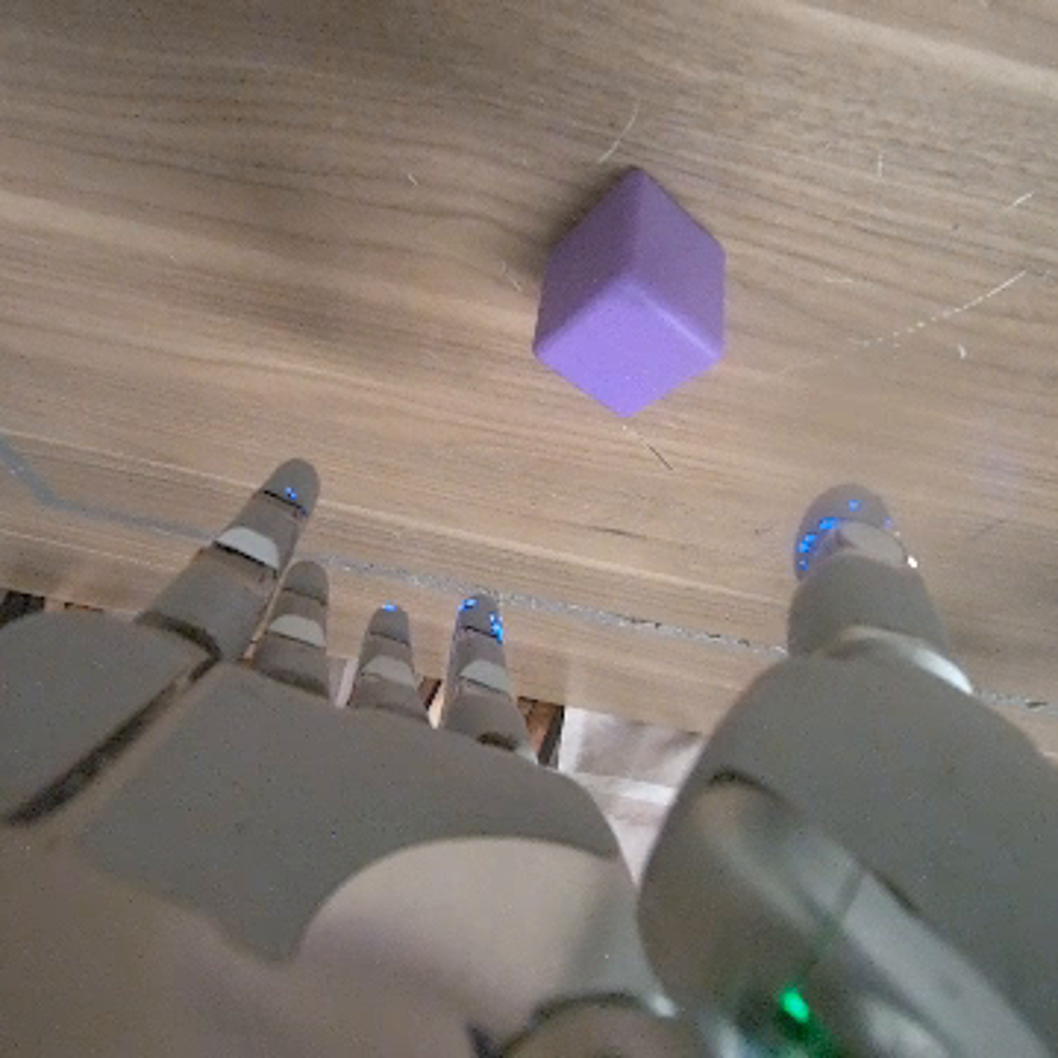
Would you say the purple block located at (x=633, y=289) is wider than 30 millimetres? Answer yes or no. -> yes
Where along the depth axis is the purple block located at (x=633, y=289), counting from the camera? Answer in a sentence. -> The purple block located at (x=633, y=289) appears at a camera distance of 17.3 centimetres.
